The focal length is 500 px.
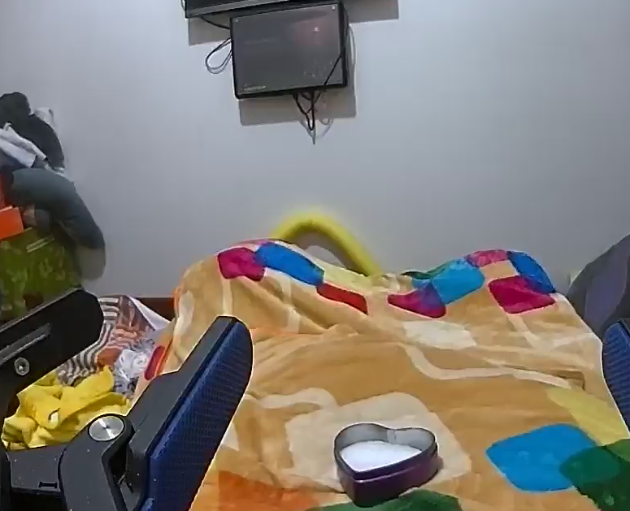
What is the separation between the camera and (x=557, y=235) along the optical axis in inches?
65.99

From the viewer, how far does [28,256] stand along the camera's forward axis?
168.9 cm

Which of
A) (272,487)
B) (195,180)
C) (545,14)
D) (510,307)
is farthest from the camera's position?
(195,180)

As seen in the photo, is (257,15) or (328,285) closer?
(328,285)

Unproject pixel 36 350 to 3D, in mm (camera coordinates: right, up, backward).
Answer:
(-86, -31, -136)

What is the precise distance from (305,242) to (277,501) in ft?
4.579

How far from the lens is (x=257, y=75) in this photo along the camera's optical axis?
1.604m

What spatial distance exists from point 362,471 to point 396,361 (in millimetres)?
234

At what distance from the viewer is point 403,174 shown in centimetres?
170.3

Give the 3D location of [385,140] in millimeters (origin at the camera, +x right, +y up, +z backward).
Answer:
(238, 391, -1676)

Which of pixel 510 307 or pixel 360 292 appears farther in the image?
pixel 360 292

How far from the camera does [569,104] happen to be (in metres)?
1.520

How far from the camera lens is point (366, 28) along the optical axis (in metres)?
1.567

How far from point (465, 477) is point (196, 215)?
1.611 m

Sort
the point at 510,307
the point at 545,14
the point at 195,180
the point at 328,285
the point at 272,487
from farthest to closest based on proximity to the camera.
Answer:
1. the point at 195,180
2. the point at 545,14
3. the point at 328,285
4. the point at 510,307
5. the point at 272,487

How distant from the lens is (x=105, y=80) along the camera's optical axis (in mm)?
1788

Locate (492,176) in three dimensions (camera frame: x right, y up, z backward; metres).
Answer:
(0.611, 0.270, -1.651)

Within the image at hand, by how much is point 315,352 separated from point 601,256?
4.415 ft

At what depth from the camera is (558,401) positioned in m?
0.504

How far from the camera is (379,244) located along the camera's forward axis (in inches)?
70.80

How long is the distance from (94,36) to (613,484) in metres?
2.090

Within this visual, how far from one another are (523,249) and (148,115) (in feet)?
4.889

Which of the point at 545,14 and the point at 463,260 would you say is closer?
the point at 463,260
